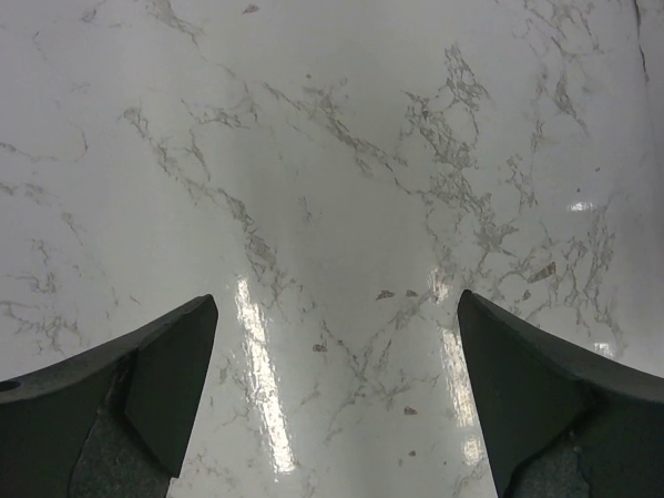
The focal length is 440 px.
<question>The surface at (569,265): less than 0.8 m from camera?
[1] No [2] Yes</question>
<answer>2</answer>
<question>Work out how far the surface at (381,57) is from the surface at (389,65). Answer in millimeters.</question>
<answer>9 mm</answer>
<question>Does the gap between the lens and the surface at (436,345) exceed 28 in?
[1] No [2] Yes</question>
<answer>1</answer>
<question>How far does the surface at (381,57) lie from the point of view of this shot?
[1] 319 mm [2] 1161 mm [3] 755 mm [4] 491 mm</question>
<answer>1</answer>
